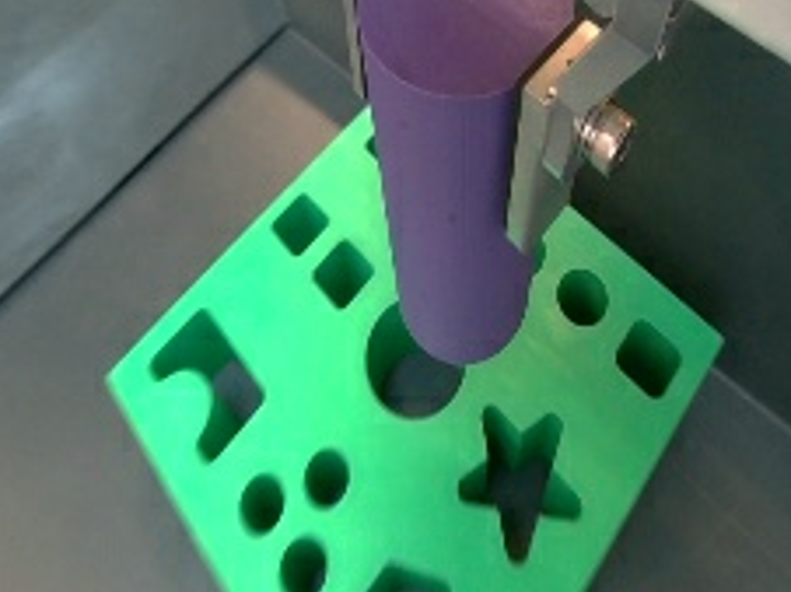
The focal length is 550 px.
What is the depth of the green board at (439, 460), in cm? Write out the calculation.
Actual size ≈ 24.3 cm
Opposite edges: (172, 309), (605, 554)
Size in pixels = √((605 - 172)² + (554 - 309)²) = 498 px
Distance from the camera = focal length × actual size / size in pixels = 550 × 24.3 / 498 = 26.8 cm
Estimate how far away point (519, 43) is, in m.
0.116
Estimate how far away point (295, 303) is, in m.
0.304
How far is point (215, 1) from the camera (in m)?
0.452
